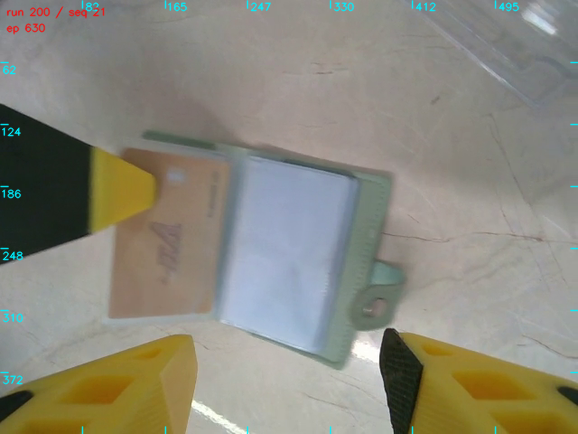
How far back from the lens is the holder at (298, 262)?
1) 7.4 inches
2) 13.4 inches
1)

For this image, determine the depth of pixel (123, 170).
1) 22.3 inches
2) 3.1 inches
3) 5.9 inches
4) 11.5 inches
3)

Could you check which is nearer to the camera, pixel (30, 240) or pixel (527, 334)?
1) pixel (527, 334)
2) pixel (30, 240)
2)

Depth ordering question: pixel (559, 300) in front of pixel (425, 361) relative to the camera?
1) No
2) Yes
1)

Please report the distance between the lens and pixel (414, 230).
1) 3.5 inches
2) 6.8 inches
2)

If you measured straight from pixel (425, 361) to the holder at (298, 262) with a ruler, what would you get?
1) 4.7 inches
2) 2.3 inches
1)

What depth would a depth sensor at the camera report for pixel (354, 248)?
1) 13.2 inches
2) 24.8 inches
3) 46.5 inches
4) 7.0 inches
4)

